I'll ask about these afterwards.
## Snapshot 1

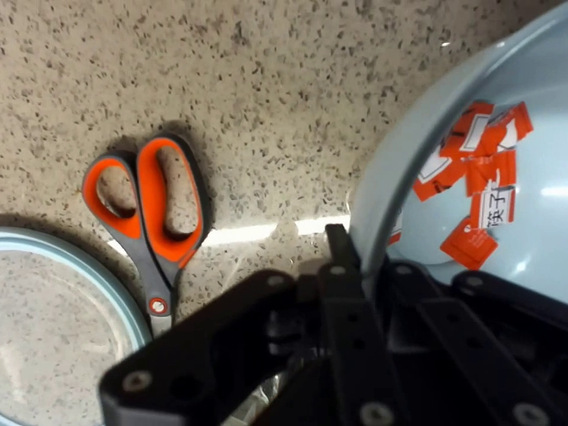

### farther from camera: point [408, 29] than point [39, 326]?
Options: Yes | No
No

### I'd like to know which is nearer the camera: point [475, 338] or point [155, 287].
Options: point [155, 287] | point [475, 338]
point [475, 338]

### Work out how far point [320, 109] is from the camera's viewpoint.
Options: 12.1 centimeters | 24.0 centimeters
24.0 centimeters

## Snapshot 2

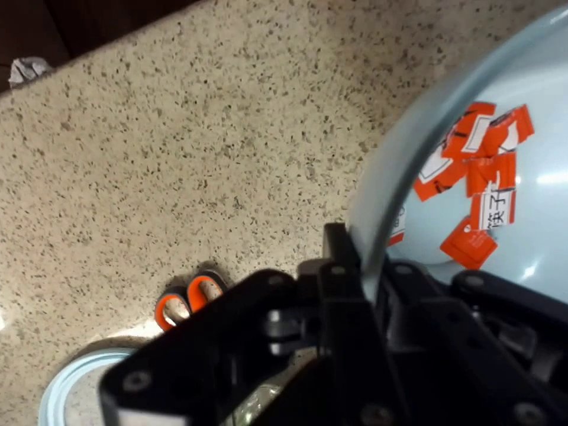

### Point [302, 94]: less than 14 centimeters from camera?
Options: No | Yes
No

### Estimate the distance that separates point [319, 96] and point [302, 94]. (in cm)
1.3 centimeters

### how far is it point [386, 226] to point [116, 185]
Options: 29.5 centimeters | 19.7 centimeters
29.5 centimeters

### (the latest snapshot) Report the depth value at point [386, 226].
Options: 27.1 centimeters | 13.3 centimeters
13.3 centimeters

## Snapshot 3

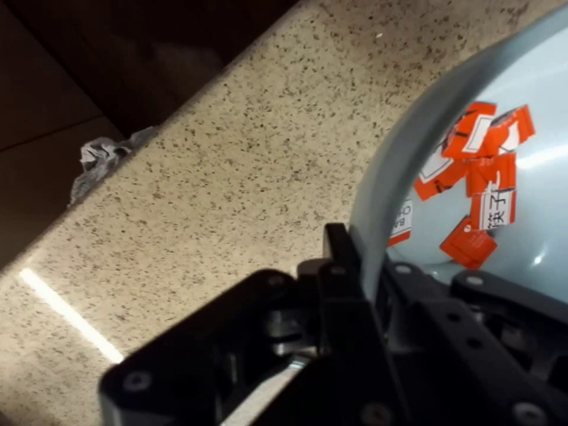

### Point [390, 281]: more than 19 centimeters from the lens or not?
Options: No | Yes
No

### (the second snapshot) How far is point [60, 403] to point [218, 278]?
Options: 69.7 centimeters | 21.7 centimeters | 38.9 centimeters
21.7 centimeters

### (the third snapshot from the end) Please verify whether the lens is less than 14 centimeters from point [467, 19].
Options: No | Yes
No

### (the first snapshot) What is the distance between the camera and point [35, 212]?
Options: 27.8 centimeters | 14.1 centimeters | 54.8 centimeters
27.8 centimeters

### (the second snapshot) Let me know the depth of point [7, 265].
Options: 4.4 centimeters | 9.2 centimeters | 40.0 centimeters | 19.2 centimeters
40.0 centimeters

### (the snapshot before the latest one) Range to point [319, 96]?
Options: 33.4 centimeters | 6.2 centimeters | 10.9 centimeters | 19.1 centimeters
33.4 centimeters

